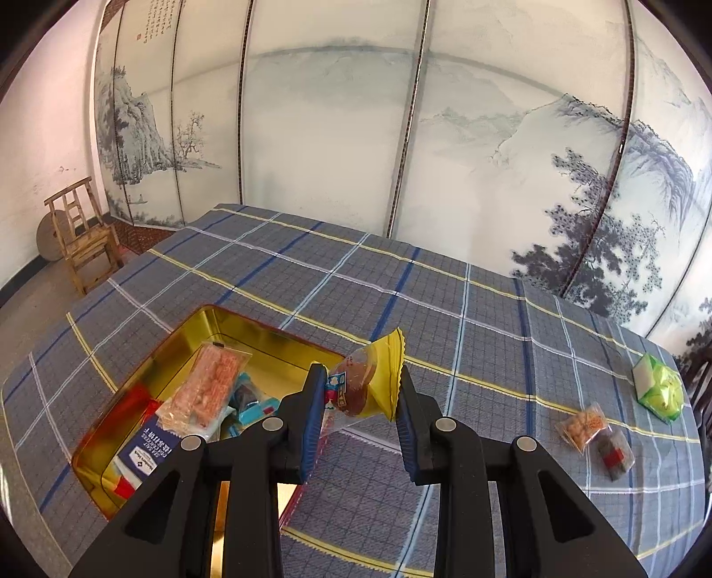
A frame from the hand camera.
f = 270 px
The distance from the camera to the spot at pixel (558, 266) is 54.9 cm.
Comparing how far the spot at pixel (376, 176) and the spot at pixel (525, 112) are from the camera, the farther is the spot at pixel (376, 176).
The distance from the camera to the spot at pixel (284, 451) comes out to 6.7 cm.
Checking the spot at pixel (361, 328) against the spot at pixel (427, 98), the one with less depth is the spot at pixel (361, 328).
distance from the spot at pixel (284, 451) to the spot at pixel (376, 176) is roughly 65.4 cm
Seen from the camera, the spot at pixel (341, 238) lies at a depth of 51.5 cm.
